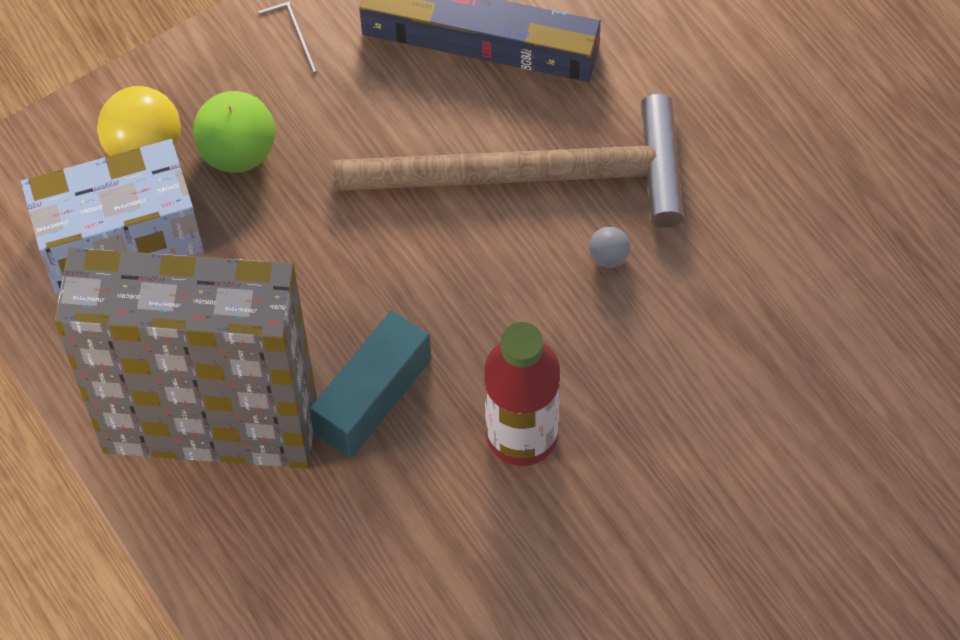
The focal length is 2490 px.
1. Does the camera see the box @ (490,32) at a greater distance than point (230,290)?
yes
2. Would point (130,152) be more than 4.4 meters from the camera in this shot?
no
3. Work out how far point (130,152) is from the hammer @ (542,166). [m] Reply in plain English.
0.33 meters or so.
